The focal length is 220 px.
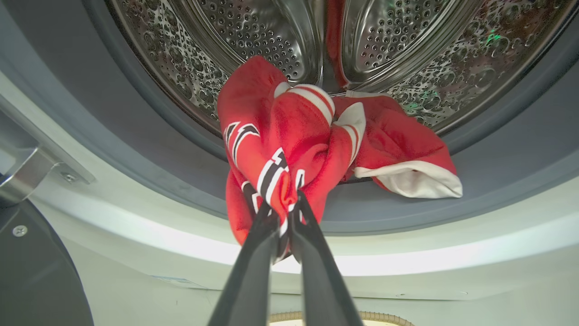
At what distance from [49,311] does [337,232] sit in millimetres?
232

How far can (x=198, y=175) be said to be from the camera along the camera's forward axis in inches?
7.56

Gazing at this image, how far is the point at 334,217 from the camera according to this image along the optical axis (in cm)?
20.9

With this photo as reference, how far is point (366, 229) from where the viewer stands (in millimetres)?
207

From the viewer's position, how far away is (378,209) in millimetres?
194

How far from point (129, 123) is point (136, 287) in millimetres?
392

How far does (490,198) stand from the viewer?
0.510ft

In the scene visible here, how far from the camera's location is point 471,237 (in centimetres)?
18.9

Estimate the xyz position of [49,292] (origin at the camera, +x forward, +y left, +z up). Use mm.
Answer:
(145, 169, -84)

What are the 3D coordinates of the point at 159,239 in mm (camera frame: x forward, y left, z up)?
(234, 139, -70)

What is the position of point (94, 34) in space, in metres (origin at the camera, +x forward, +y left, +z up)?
(0.137, 0.128, 0.092)

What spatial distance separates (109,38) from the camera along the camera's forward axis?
15.0cm

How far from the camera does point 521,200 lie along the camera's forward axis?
0.502 feet

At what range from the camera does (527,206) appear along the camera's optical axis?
0.516ft
